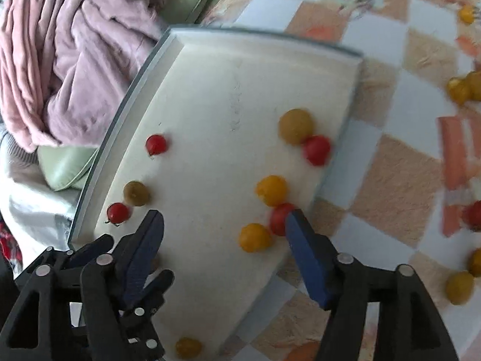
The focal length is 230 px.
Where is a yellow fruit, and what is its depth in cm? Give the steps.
Location: (255, 236)
Edges: (238, 239), (271, 235)
Span in the image = √((271 − 238)² + (239 − 235)²) = 33 px
Actual span ≈ 2.2 cm
Distance = focal length × actual span ÷ span in the image = 230 × 2.2 ÷ 33 = 15.3 cm
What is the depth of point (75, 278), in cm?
6.5
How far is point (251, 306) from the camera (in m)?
0.148
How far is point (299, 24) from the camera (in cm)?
20.4
